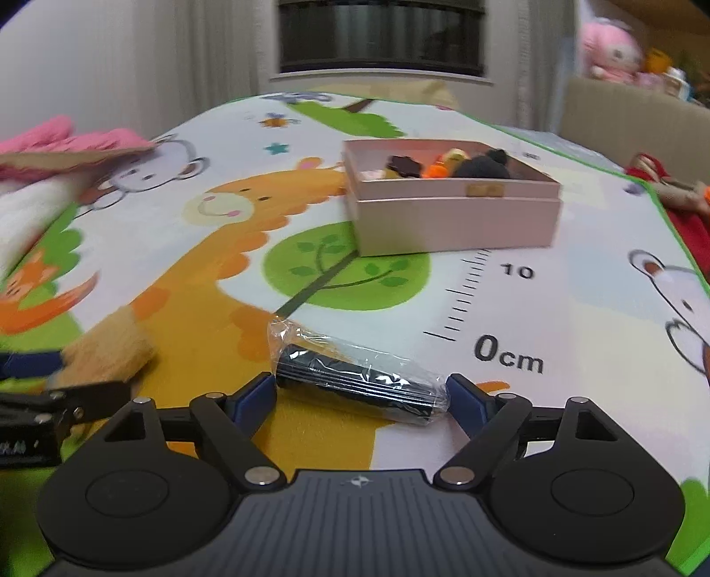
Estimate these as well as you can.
The spot at pixel (498, 180) sits 25.0 cm from the camera.
The depth of the spot at pixel (310, 448) exceeds that of the spot at pixel (600, 422) by 6.7 cm.
As for the spot at pixel (485, 53) and the spot at pixel (559, 350), the farther away is the spot at pixel (485, 53).
